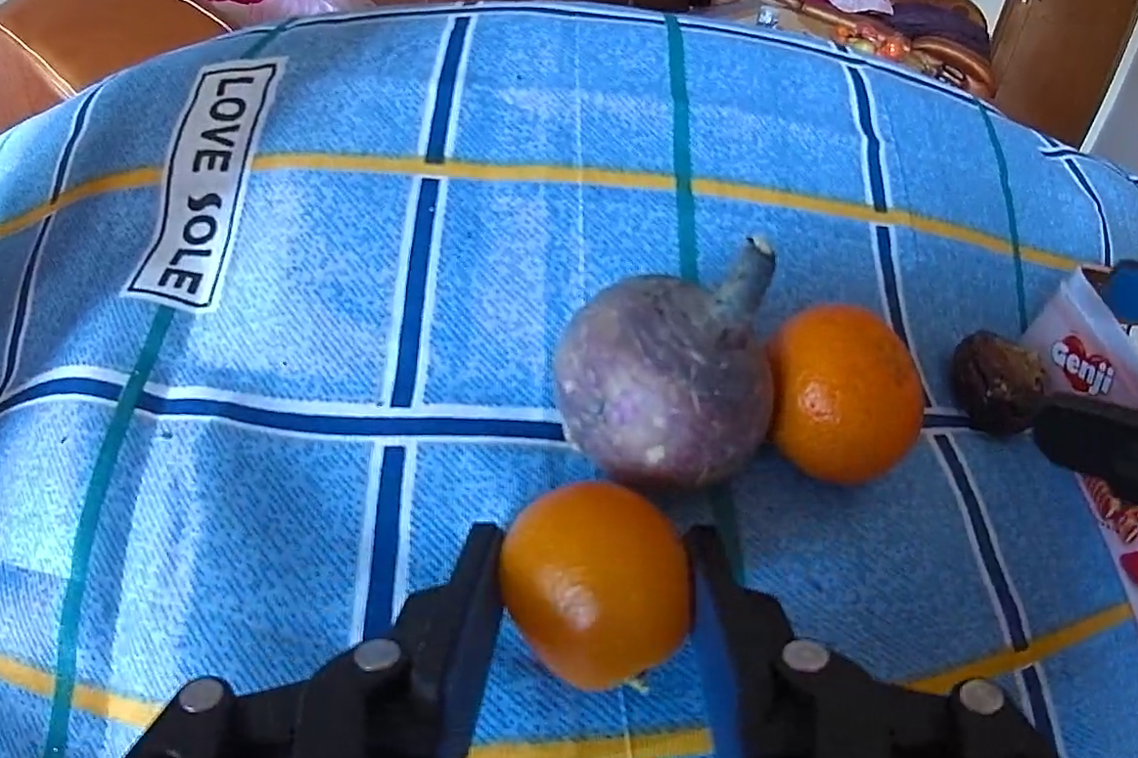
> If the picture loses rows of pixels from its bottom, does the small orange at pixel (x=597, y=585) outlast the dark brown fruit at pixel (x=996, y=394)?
no
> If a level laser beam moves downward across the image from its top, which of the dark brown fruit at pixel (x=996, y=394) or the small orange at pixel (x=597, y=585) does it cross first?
the dark brown fruit
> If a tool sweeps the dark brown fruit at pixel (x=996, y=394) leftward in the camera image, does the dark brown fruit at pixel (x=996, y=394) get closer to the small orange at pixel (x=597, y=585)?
yes
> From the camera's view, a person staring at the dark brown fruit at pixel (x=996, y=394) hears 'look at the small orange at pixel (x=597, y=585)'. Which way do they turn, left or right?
left
